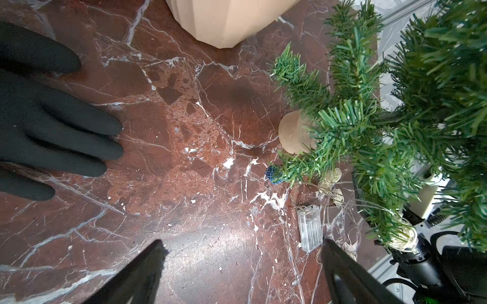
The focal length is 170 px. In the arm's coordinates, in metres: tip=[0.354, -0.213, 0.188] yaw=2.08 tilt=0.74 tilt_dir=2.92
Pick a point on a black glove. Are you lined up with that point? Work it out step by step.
Black glove: pixel (54, 130)
Spot straight below the gripper: (179, 195)
Offset right in the picture ≈ -0.122 m
Offset up in the picture ≈ 0.074 m
Picture right, in the arm's axes = (cos(yaw), sin(yaw)) = (cos(2.08), sin(2.08)) = (-0.487, 0.873)
Picture up, in the arm's axes = (-sin(yaw), cos(yaw)) = (-0.873, -0.487)
Move = offset right × picture right + offset up × picture up = -0.122 × (-0.487, 0.873) + 0.074 × (-0.873, -0.487) = (-0.005, -0.143) m
New position = tip + move = (0.354, -0.213) + (-0.005, -0.143) = (0.349, -0.356) m
Length of the move = √((-0.005)² + (-0.143)²) = 0.143 m
Lined up (within 0.02 m)? 0.143 ≥ 0.02, so no
